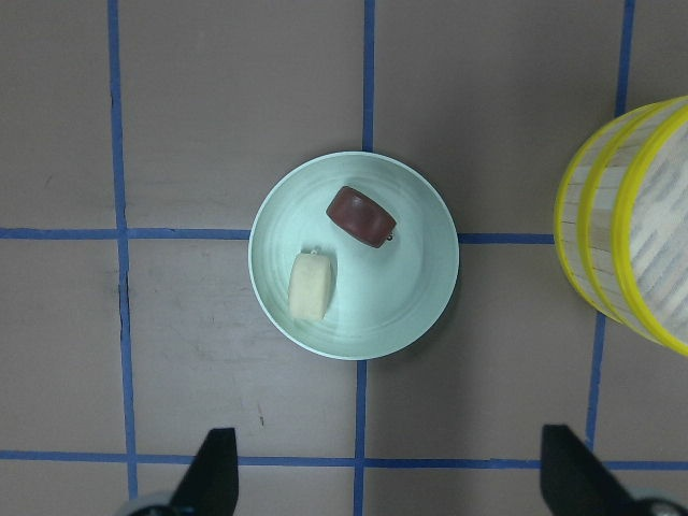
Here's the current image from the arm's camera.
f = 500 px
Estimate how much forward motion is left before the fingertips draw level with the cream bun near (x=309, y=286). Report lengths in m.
0.299 metres ahead.

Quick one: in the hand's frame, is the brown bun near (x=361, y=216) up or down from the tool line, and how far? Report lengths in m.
It's 0.065 metres up.

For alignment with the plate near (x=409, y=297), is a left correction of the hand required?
no

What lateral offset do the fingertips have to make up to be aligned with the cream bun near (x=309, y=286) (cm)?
4.8 centimetres left, roughly.

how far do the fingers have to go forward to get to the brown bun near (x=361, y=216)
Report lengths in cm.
That'd be 29.7 centimetres.

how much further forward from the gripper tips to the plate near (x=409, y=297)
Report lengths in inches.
13.3 inches from the fingertips.

